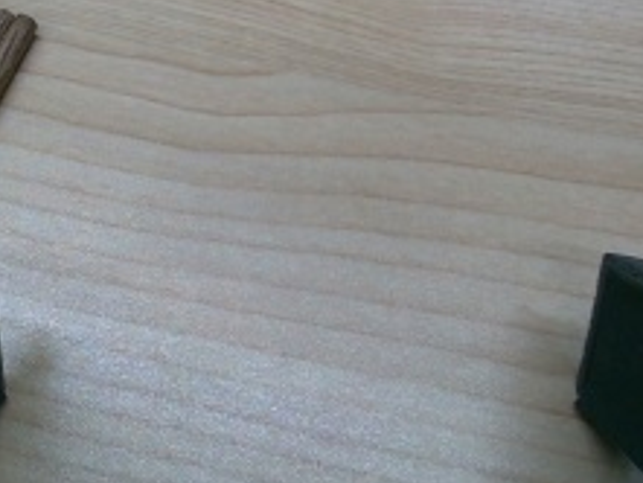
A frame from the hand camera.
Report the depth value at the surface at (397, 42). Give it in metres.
0.13 metres
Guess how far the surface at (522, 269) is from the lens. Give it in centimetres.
11 centimetres
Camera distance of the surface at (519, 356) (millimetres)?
106 millimetres
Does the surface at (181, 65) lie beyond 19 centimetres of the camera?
no
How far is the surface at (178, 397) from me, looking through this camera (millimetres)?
96 millimetres
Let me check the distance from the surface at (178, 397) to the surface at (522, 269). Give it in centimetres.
6 centimetres
